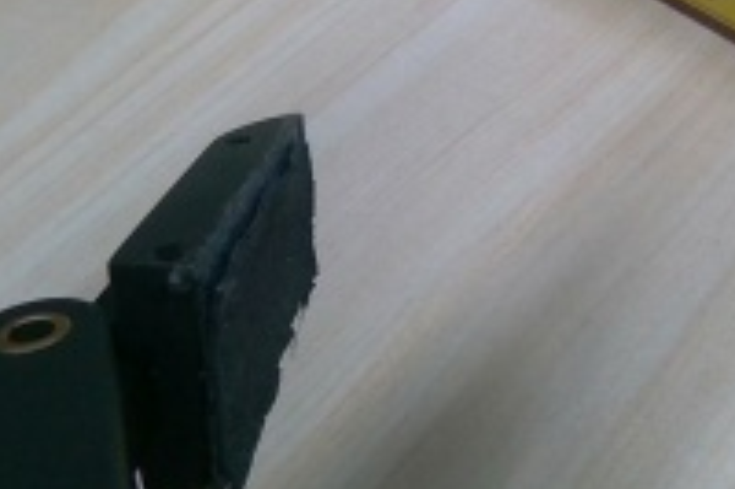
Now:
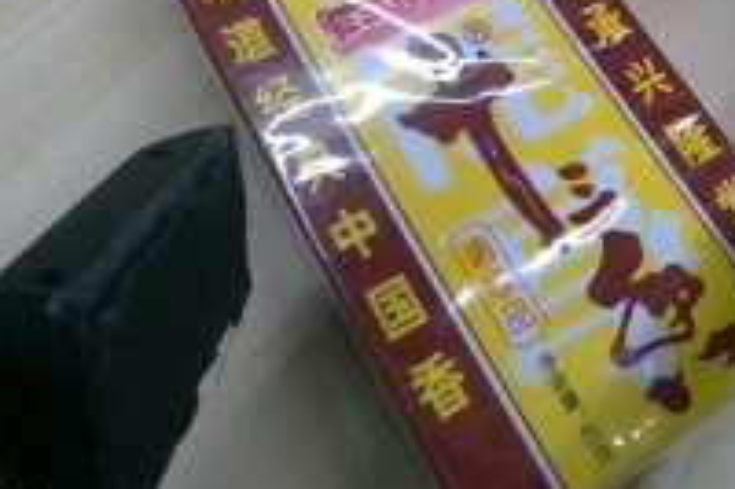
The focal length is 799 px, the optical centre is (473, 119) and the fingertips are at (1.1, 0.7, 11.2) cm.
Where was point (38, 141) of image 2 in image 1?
[392, 47]
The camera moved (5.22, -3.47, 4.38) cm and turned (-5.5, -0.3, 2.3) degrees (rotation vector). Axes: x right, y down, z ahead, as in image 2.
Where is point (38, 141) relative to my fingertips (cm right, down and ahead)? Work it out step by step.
Match in image 1: (392, 47)
Lens distortion: small
With the camera's turn undone = (392, 47) rotated by (5.5, 0.3, -2.3) degrees = (391, -28)
Disparity in x = 391 - 38 = 353 px
Pixels from centre = 391 - 473 = -82 px
Depth = (focal length · move right - pixels from centre · move ahead) / disparity = (799 · 5.22 - (-82) · 4.38) / 353 = (4170.78 - (-359.16)) / 353 = 4529.94 / 353 = 12.8 cm
Right of the camera = (x - centre x) · depth / focal length = (38 - 473) · 12.8 / 799 = -7.0 cm
Down from the camera = (y - centre y) · depth / focal length = (141 - 119) · 12.8 / 799 = 0.4 cm
Offset = (right, down, depth) - fingertips = (-7.0, 0.4, 12.8) - (1.1, 0.7, 11.2) = (-8.1, -0.3, 1.6) cm
Would closing now pinch that exact spot? no
